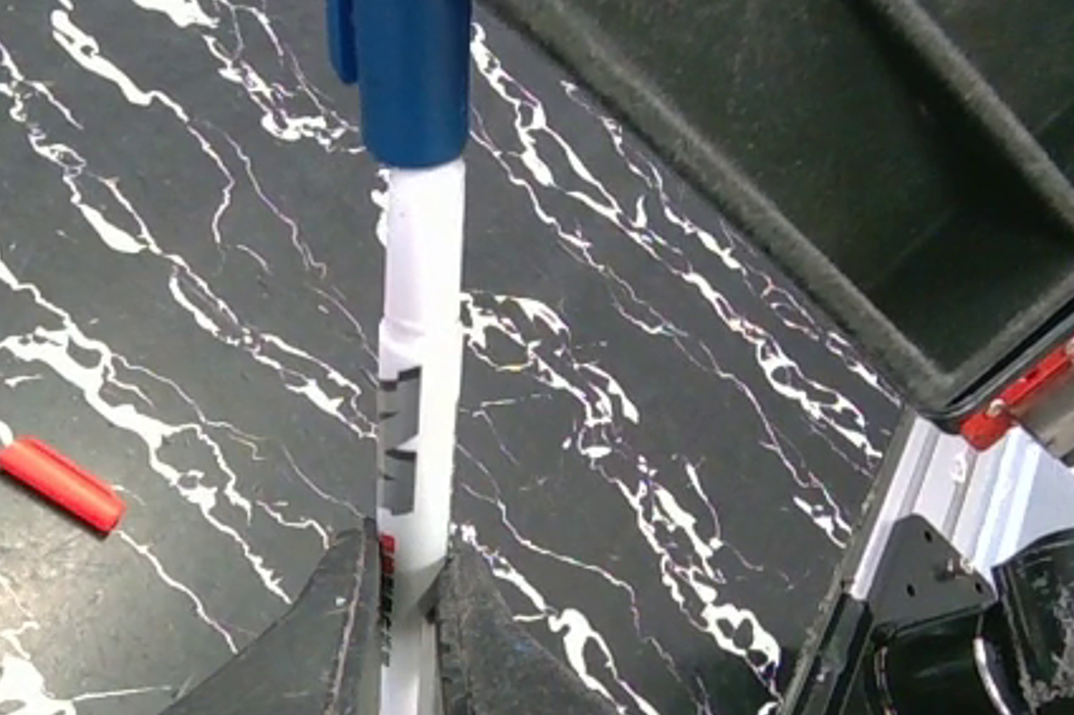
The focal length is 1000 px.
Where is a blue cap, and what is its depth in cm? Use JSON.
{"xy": [398, 24], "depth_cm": 9.1}
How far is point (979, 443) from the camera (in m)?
0.116
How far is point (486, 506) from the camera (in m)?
0.404
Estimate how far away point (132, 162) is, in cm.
39.1
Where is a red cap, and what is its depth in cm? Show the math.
Position in the image: (31, 461)
Opposite edges: (9, 447), (120, 518)
Size in the image = √((120 - 9)² + (518 - 447)²) = 132 px
Real size ≈ 4.1 cm
Distance = focal length · real size / size in the image = 1000 · 4.1 / 132 = 31.1 cm
